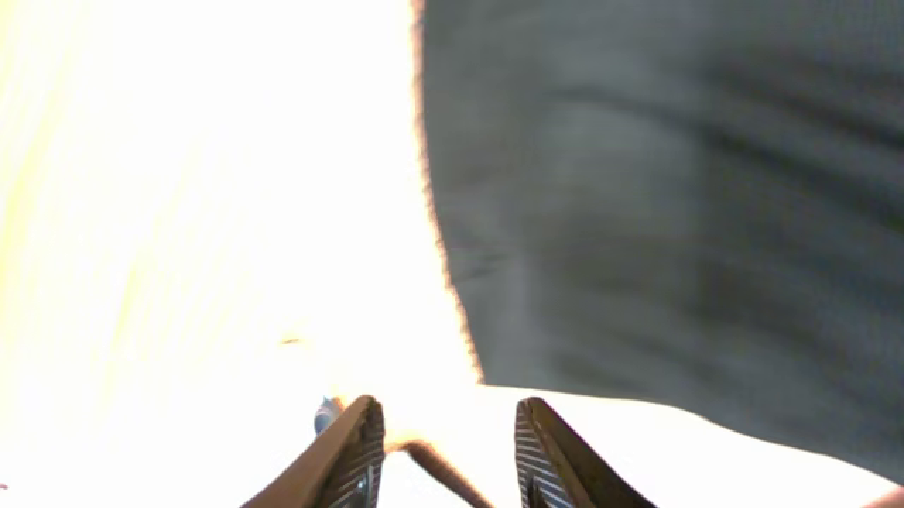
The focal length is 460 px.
1. What distance along the pointing axis separates the jaws from the black garment at <667, 133> (millimeters)?
The fingertips would draw even with the black garment at <667, 133> after a forward move of 88 millimetres.
2. Can you confirm the jaws are lined up with the black garment at <667, 133> to within 41 millimetres?
No.
